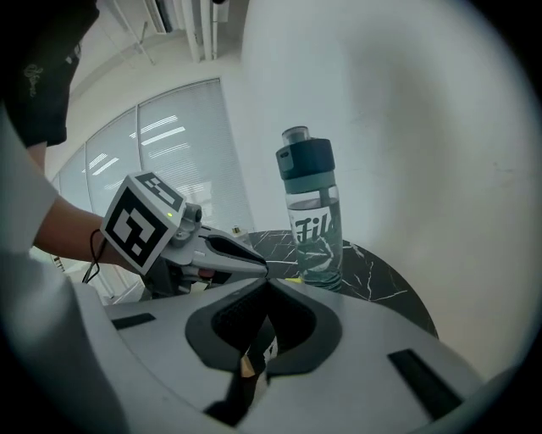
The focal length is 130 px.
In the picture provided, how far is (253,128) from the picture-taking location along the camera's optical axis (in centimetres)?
114.6

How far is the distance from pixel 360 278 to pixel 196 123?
1740 millimetres

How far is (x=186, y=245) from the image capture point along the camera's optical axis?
0.12 meters

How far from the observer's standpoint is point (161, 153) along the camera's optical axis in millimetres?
1070

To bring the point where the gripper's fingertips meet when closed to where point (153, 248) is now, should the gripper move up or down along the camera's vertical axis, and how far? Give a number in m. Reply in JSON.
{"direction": "up", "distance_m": 0.026}

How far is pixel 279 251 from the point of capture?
389 millimetres

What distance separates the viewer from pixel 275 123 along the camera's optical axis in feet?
2.38

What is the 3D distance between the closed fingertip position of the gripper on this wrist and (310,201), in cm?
9.0

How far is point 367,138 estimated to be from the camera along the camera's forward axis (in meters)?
0.27

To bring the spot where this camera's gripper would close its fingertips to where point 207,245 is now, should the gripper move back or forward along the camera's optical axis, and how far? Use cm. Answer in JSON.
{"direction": "forward", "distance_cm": 3.9}

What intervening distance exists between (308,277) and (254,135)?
1372mm

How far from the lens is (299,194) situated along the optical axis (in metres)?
0.14

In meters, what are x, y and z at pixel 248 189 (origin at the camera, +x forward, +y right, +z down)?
(1.300, -0.222, -0.272)

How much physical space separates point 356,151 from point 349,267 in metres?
0.33

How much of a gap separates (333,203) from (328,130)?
40.7 centimetres

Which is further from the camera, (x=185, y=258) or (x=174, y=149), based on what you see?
(x=174, y=149)

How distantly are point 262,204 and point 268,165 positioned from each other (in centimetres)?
42.8

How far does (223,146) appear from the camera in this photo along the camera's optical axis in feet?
4.00

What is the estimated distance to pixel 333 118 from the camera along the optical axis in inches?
13.49

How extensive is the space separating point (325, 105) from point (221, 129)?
48.35 inches

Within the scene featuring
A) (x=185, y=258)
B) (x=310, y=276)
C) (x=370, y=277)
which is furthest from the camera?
(x=370, y=277)

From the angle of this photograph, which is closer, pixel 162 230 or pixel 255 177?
pixel 162 230

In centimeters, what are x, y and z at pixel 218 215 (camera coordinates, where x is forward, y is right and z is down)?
(134.1, -55.6, 0.1)

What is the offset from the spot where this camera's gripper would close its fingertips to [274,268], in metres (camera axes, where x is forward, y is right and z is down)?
(0.208, 0.019, 0.082)

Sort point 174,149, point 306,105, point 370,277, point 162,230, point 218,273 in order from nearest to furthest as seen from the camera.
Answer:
point 162,230, point 218,273, point 370,277, point 306,105, point 174,149

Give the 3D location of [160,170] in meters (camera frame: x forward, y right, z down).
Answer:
(1.101, -1.191, -0.489)
